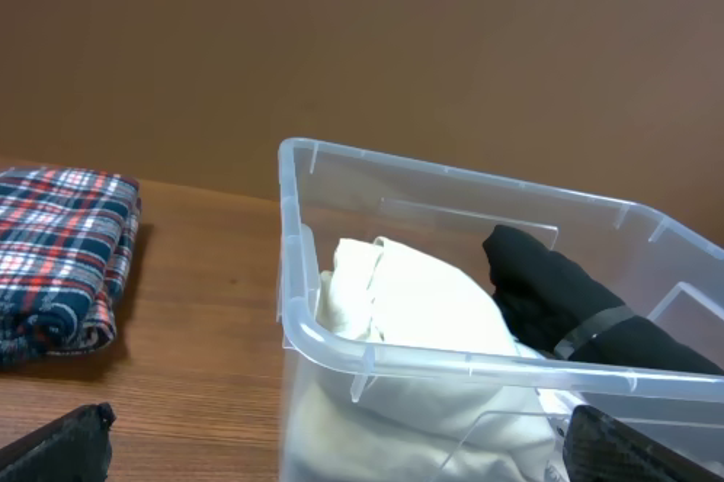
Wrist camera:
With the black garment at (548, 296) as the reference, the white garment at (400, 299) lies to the left in the picture.
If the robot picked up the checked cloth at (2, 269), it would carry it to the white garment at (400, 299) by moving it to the right in the frame.
